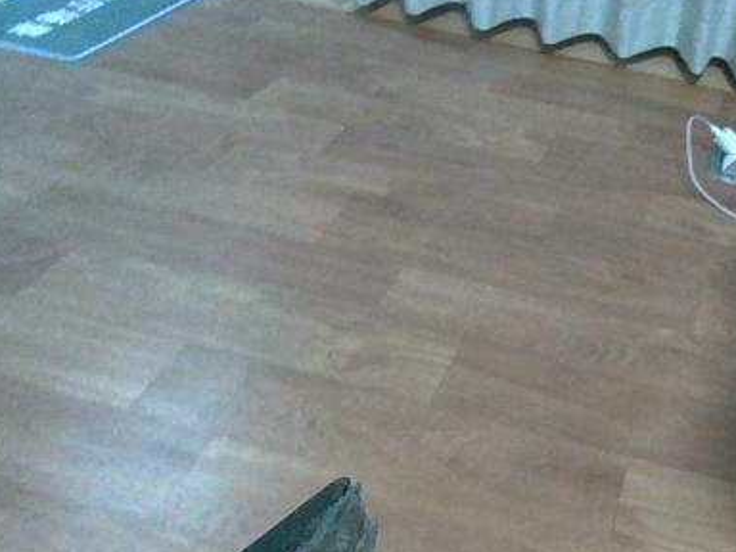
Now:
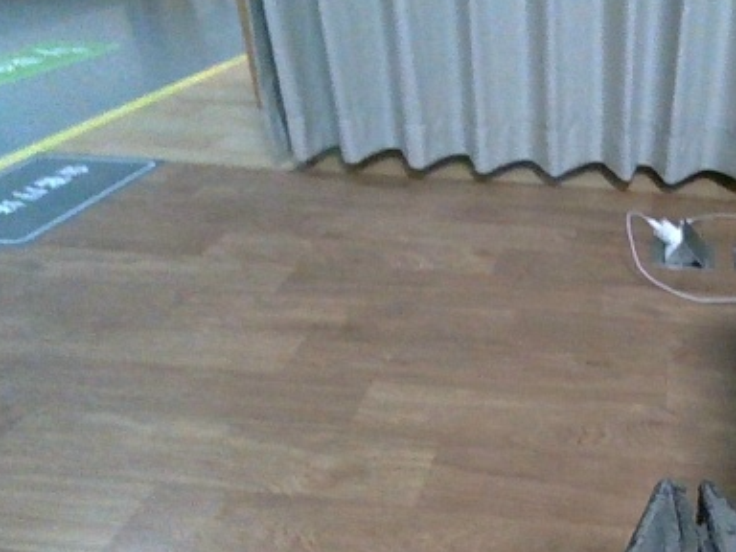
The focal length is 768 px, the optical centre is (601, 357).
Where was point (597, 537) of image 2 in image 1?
[599, 463]
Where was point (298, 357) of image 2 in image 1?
[335, 227]
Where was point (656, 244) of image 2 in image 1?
[714, 152]
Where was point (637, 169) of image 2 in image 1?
[710, 61]
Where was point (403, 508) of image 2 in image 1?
[418, 403]
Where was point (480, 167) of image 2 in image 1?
[546, 37]
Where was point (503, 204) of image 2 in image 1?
[563, 82]
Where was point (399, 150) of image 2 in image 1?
[464, 5]
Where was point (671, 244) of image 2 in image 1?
[731, 155]
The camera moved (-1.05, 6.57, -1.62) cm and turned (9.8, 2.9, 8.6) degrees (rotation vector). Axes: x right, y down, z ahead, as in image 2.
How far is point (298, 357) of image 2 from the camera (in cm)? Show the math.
In image 1: (335, 227)
Lens distortion: small
Without the rotation = (335, 227) rotated by (-9.8, -2.9, -8.6) degrees = (287, 402)
Disparity in y = 402 − 357 = 45 px
Pixels from centre = 402 − 357 = 45 px
Depth = (focal length × move down − pixels from centre × move ahead) ÷ disparity = (768 × 6.57 − 45 × (-1.62)) ÷ 45 = (5045.76 − (-72.9)) ÷ 45 = 5118.66 ÷ 45 = 113.7 cm
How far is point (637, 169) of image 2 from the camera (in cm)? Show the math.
In image 1: (710, 61)
Lens distortion: small
Without the rotation = (710, 61) rotated by (-9.8, -2.9, -8.6) degrees = (633, 195)
Disparity in y = 195 − 169 = 26 px
Pixels from centre = 195 − 357 = -162 px
Depth = (focal length × move down − pixels from centre × move ahead) ÷ disparity = (768 × 6.57 − (-162) × (-1.62)) ÷ 26 = (5045.76 − 262.44) ÷ 26 = 4783.32 ÷ 26 = 184.0 cm
